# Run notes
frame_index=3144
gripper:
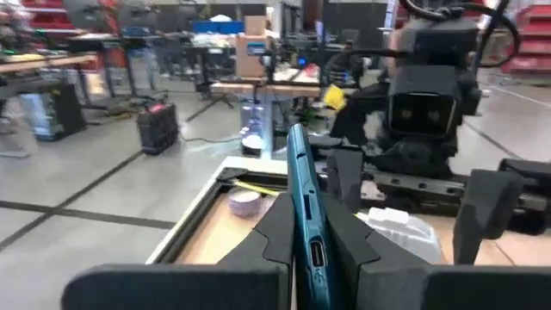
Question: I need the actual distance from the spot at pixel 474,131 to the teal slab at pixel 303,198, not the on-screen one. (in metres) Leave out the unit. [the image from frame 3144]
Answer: 3.99

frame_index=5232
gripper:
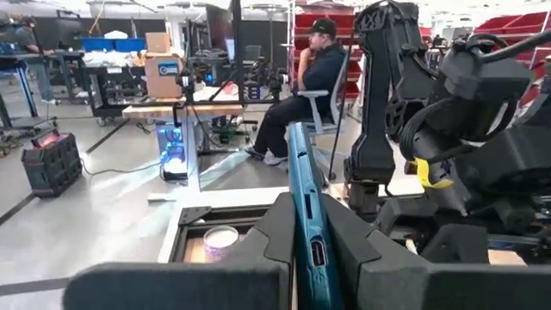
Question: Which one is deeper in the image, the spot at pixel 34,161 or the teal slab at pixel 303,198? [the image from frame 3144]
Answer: spot at pixel 34,161

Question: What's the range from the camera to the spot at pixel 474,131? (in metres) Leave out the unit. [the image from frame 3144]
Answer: 3.30

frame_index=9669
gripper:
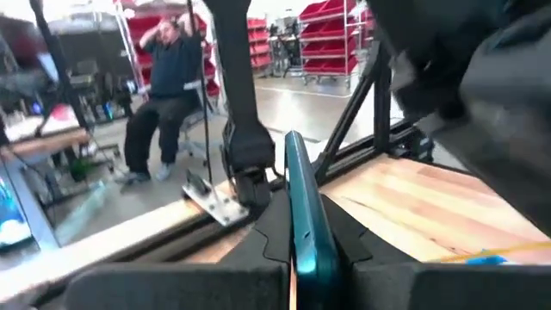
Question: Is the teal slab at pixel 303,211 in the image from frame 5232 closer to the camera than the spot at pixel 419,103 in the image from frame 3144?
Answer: Yes

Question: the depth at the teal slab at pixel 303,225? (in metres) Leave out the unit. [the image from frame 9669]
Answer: 0.07

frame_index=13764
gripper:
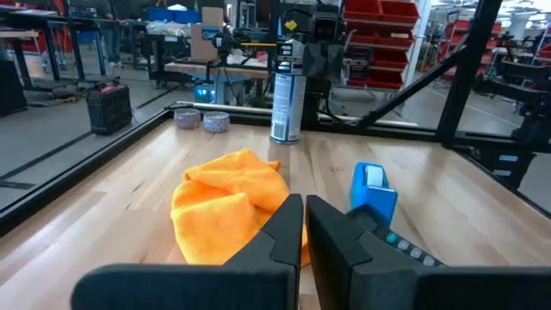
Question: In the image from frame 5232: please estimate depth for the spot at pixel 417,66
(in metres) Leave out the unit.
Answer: 0.38

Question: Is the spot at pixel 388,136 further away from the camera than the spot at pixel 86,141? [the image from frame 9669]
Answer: No

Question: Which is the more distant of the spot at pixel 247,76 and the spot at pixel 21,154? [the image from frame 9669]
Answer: spot at pixel 21,154

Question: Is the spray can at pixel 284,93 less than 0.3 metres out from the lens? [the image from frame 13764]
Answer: No

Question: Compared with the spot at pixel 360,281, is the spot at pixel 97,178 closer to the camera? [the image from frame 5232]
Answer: No

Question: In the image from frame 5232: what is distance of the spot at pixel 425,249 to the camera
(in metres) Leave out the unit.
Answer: 0.21

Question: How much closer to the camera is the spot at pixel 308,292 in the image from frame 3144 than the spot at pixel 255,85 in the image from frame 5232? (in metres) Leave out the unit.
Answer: 2.38

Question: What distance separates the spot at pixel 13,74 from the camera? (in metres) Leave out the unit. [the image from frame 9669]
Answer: 2.25

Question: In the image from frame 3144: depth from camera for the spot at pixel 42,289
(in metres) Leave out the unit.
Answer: 1.28

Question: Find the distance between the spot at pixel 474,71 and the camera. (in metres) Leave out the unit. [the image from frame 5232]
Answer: 0.23

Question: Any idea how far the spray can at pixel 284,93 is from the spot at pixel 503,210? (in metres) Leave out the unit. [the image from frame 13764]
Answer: 0.43

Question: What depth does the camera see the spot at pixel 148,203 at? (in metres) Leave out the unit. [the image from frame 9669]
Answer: 2.11

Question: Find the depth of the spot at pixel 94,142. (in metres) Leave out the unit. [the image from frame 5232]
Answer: 3.28

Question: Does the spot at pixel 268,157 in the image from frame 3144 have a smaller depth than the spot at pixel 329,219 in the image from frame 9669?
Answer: No

